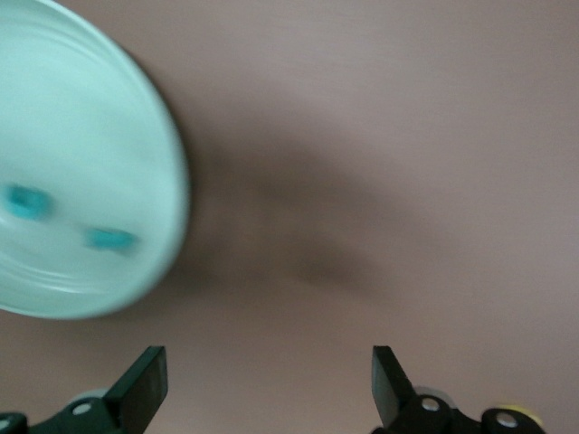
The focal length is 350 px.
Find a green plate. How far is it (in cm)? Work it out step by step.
Position in the image: (137, 146)
Edge pixels: (94, 27), (94, 316)
Apparent size = 316 − 27 = 289 px
Actual size ≈ 18.0 cm
Depth = focal length × actual size ÷ apparent size = 350 × 18.0 ÷ 289 = 21.8 cm
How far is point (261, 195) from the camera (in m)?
0.233
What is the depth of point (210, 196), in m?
0.234
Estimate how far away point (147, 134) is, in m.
0.217
